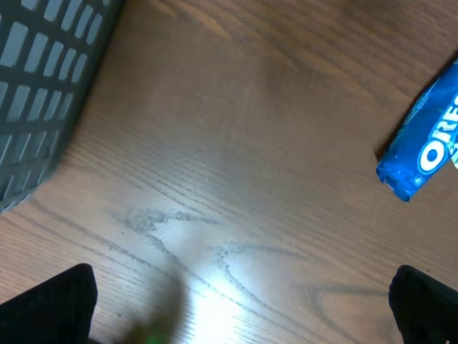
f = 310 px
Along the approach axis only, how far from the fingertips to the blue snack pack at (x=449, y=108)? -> Roughly 8.7 inches.
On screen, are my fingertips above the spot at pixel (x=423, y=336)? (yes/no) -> Yes.
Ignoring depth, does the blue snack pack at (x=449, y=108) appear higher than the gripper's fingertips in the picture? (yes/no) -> Yes.
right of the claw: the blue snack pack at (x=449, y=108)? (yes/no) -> Yes.
